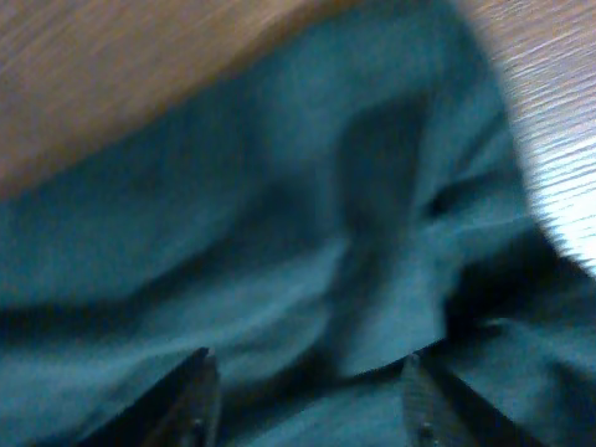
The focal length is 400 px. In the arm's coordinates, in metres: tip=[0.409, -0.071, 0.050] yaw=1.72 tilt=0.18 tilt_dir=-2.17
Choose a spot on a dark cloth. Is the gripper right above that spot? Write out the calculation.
Dark cloth: at (298, 234)
Where the gripper would land: (332, 268)
Error right in the image ≈ -0.012 m
Error up in the image ≈ 0.013 m
Image right, in the arm's axes = (cos(yaw), sin(yaw)) = (cos(1.72), sin(1.72)) = (-0.149, 0.989)
Image up, in the arm's axes = (-sin(yaw), cos(yaw)) = (-0.989, -0.149)
Move = error right * image right + error up * image up = -0.012 * (-0.149, 0.989) + 0.013 * (-0.989, -0.149) = (-0.011, -0.014) m
New position = tip + move = (0.409, -0.071) + (-0.011, -0.014) = (0.398, -0.085) m
Length of the move = sqrt((-0.011)^2 + (-0.014)^2) = 0.018 m
Lined up (within 0.02 m)? 0.018 < 0.02, so yes
